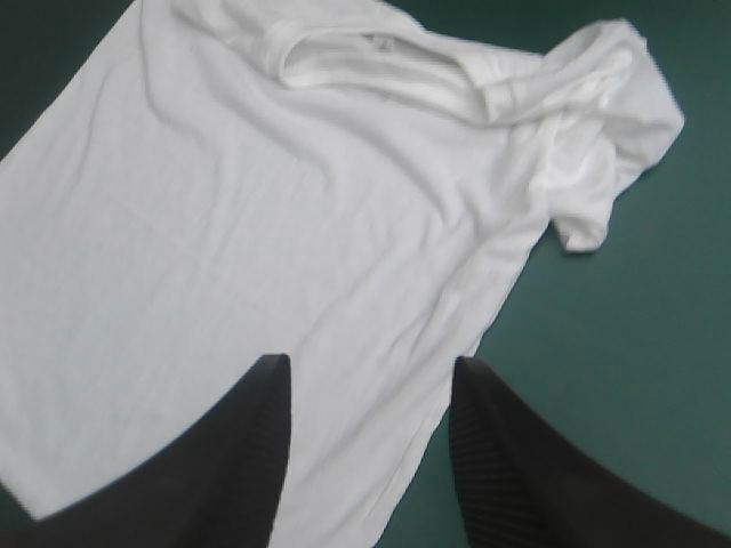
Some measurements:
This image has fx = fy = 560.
[request] The T-shirt at <262, 194> is to the right of the end effector, true?
[reply] no
[request] How far must I translate sideways so my jaws align with the cover at <308, 240> (meters)?
[reply] About 0.04 meters left.
[request] how far in front of the tool tip is the cover at <308, 240>, along the approach
[meters]
[reply] Something like 0.29 meters.
[request] Approach-axis distance from fingertips to the T-shirt at <262, 194>, please. [meters]
[reply] 0.32 meters or so.
